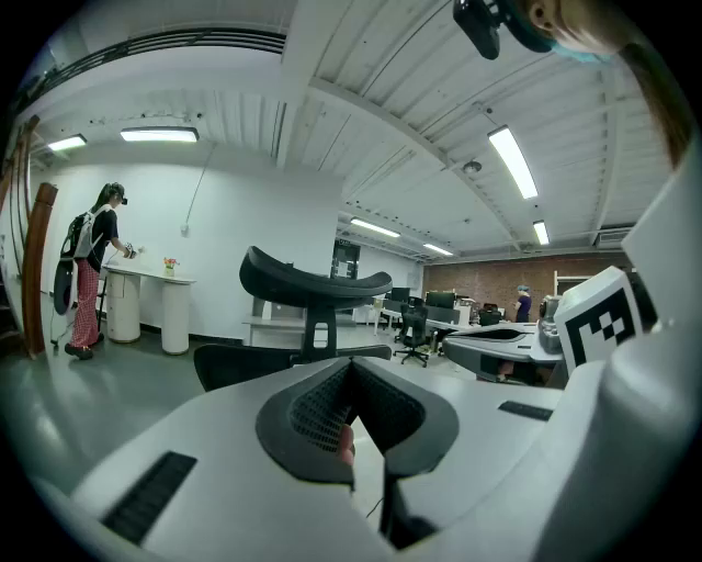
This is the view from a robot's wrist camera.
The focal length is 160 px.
What's the camera's distance to the spot at pixel [402, 141]? Use a full sentence.
In this image, the depth of the spot at pixel [402, 141] is roughly 1.38 metres.
Does the spot at pixel [484, 278] lie beyond 7 metres of the camera?
no
How far does the camera sit from the spot at pixel [298, 237]? Use a full sentence.
The distance from the camera to the spot at pixel [298, 237] is 2.11 metres.
Do you think the spot at pixel [313, 211] or the spot at pixel [249, 197] is closer to the camera? Use a full sentence.
Of the spot at pixel [313, 211] and the spot at pixel [249, 197], nearest the camera position is the spot at pixel [249, 197].
Say the depth of the spot at pixel [485, 243]. Use a full sentence.
The camera sees the spot at pixel [485, 243] at a depth of 4.07 metres.
What is the depth value of the spot at pixel [374, 337]? Use a full sentence.
The spot at pixel [374, 337] has a depth from the camera of 4.02 metres.
